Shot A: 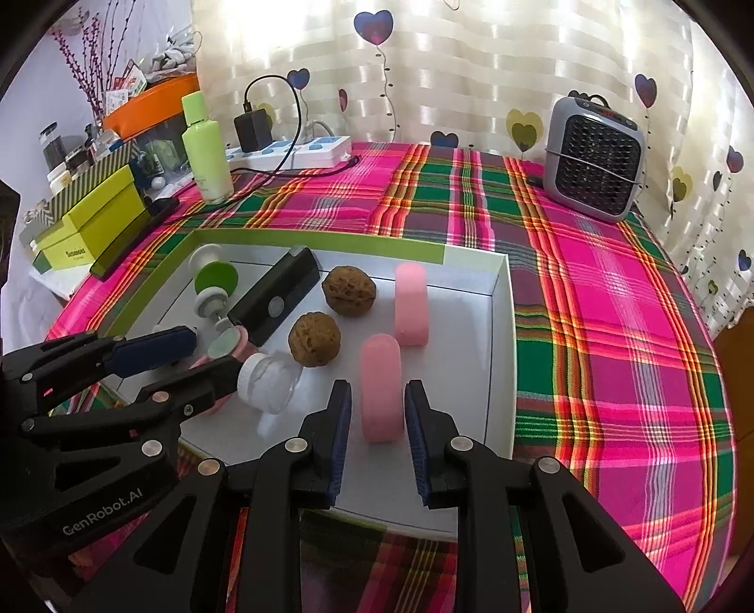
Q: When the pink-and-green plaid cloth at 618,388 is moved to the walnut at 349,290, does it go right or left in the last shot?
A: left
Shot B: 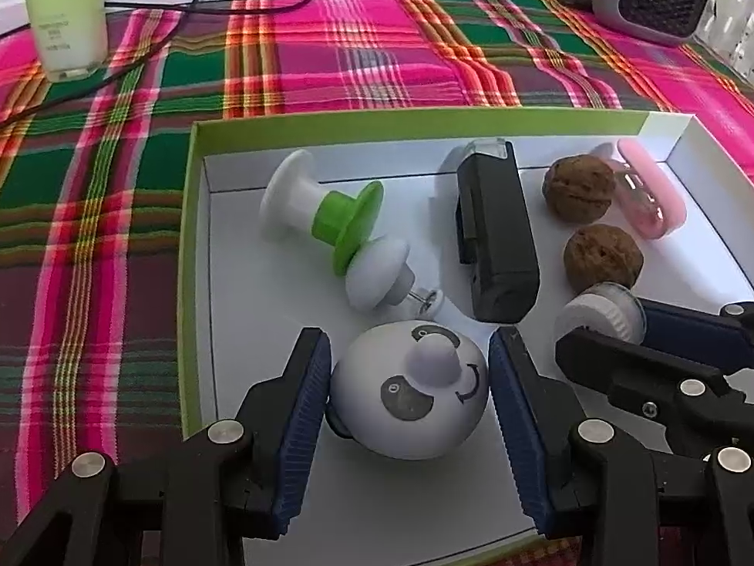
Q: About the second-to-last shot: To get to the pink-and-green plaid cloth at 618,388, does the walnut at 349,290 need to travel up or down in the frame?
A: down
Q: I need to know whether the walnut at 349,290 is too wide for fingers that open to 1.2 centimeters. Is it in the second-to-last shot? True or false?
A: true
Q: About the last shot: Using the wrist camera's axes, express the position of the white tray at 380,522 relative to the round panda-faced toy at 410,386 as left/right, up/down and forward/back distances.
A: 0.8 centimeters left, 4.2 centimeters down and 0.3 centimeters forward
